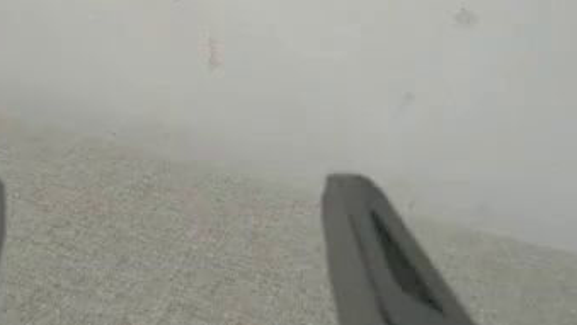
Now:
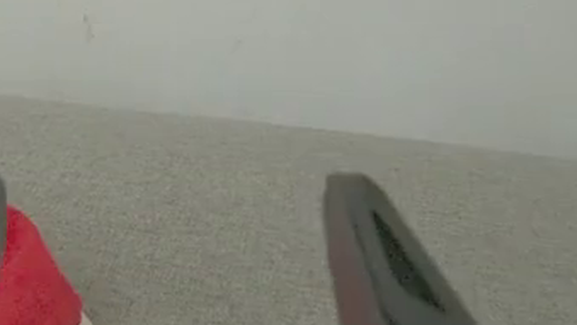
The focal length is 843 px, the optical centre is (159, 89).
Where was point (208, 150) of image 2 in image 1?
hidden
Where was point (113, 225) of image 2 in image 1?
out of view
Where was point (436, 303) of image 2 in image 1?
on the gripper
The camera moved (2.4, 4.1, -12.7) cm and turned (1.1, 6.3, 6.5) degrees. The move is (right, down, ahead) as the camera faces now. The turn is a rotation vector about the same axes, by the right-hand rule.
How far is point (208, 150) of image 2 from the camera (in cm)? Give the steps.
Same point in image 1: hidden, so can't triangulate
Estimated depth ≈ 41.5 cm
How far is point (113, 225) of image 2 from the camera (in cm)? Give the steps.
Same point in image 1: out of view, so can't triangulate
Estimated depth ≈ 34.6 cm
